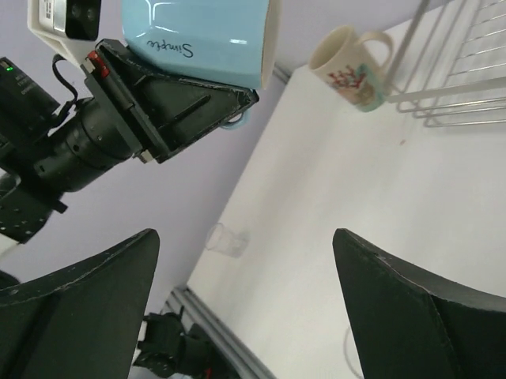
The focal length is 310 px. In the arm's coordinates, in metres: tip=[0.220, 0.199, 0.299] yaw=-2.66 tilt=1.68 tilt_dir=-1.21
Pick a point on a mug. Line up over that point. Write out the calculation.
Mug: at (341, 61)
Spot straight below the gripper: (488, 376)
Gap right in the image ≈ 0.063 m, ignoring height (the point only appears left of the landing spot because of the viewpoint)
Gap up in the image ≈ 0.420 m
Image right, in the arm's axes = (cos(yaw), sin(yaw)) = (cos(-2.66), sin(-2.66)) = (-0.886, -0.463)
Image up, in the arm's axes = (-sin(yaw), cos(yaw)) = (0.463, -0.886)
Move = gap right · image right + gap up · image up = 0.063 · (-0.886, -0.463) + 0.420 · (0.463, -0.886) = (0.139, -0.401) m
New position = tip + move = (0.220, 0.199) + (0.139, -0.401) = (0.359, -0.202) m
Length of the move = √(0.139² + (-0.401)²) = 0.424 m
Lined up to begin with (within 0.02 m)? 0.424 ≥ 0.02, so no
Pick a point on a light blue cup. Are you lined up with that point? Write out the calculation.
Light blue cup: at (220, 41)
Spot straight below the gripper: (488, 376)
Gap right in the image ≈ 0.029 m, ignoring height (the point only appears left of the landing spot because of the viewpoint)
Gap up in the image ≈ 0.124 m
Image right, in the arm's axes = (cos(yaw), sin(yaw)) = (cos(-2.66), sin(-2.66)) = (-0.886, -0.463)
Image up, in the arm's axes = (-sin(yaw), cos(yaw)) = (0.463, -0.886)
Move = gap right · image right + gap up · image up = 0.029 · (-0.886, -0.463) + 0.124 · (0.463, -0.886) = (0.032, -0.123) m
New position = tip + move = (0.220, 0.199) + (0.032, -0.123) = (0.252, 0.076) m
Length of the move = √(0.032² + (-0.123)²) = 0.127 m
Lined up (within 0.02 m)? 0.127 ≥ 0.02, so no
